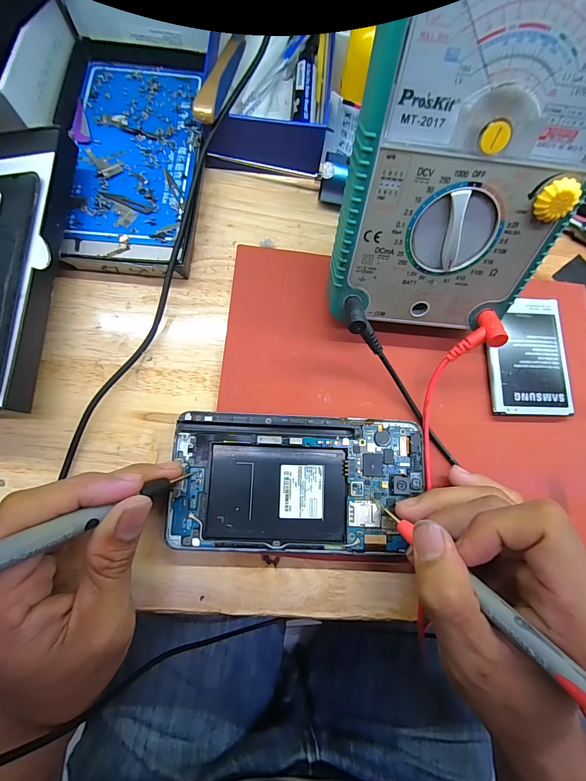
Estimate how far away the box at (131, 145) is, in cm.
24.3
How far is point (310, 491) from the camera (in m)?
0.20
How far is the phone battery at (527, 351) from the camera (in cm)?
22.9
